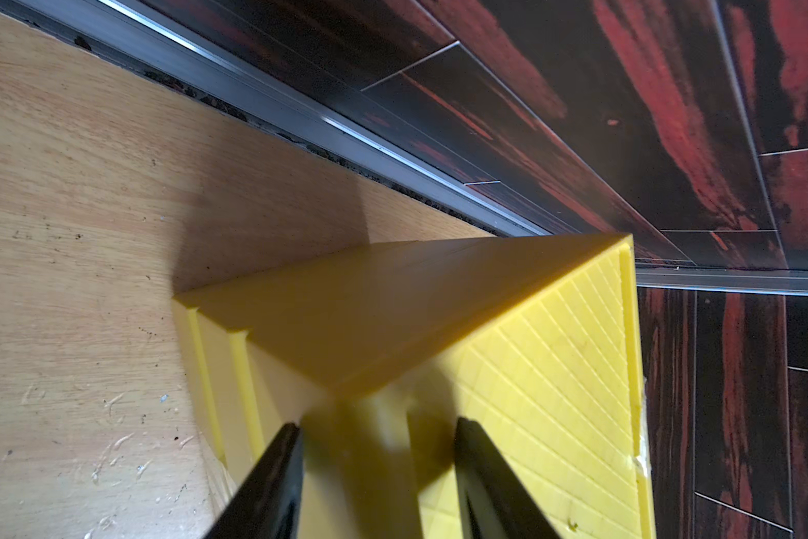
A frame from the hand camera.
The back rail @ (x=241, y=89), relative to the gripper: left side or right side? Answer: I'm going with left.
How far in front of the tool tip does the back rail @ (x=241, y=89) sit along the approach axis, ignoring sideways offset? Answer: Around 258 millimeters forward.
